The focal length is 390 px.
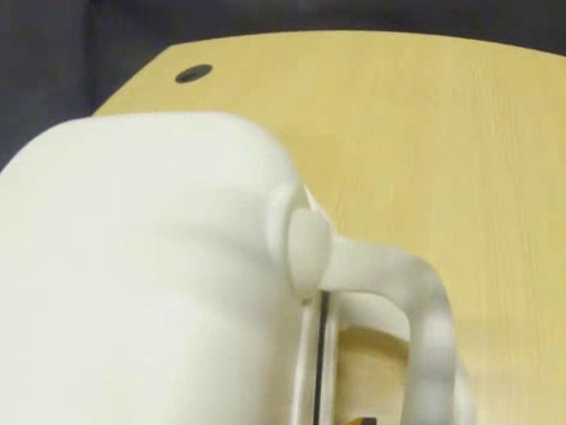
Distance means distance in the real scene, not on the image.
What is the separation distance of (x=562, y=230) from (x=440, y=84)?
0.294 metres

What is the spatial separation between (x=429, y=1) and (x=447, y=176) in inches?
24.05

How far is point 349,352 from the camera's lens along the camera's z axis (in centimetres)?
23.8

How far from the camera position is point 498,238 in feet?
0.959

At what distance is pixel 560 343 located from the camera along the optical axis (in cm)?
21.2

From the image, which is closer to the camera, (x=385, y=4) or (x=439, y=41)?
(x=439, y=41)

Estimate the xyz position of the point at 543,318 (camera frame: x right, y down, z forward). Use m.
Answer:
(0.197, 0.090, 0.230)

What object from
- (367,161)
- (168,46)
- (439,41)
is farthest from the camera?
(168,46)

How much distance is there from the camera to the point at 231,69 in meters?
0.629

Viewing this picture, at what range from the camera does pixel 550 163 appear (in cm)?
33.9

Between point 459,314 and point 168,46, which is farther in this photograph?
point 168,46

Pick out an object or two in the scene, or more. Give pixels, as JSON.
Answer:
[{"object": "white suitcase", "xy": [105, 346]}]

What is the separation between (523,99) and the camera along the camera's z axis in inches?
16.55

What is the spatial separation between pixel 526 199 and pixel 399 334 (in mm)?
209

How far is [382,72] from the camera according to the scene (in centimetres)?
51.7

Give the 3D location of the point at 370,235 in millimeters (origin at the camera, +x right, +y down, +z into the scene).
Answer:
(76, 22, 323)

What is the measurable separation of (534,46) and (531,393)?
832 mm

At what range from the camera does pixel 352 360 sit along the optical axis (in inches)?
9.19
